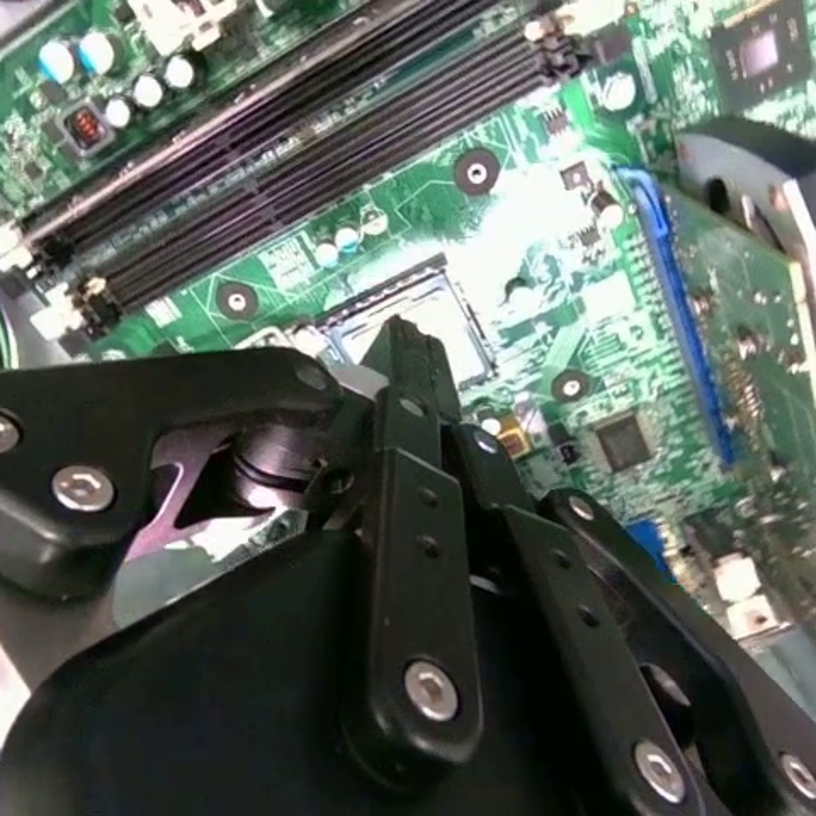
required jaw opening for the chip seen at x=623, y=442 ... 14 mm.
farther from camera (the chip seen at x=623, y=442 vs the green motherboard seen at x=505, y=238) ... The chip.
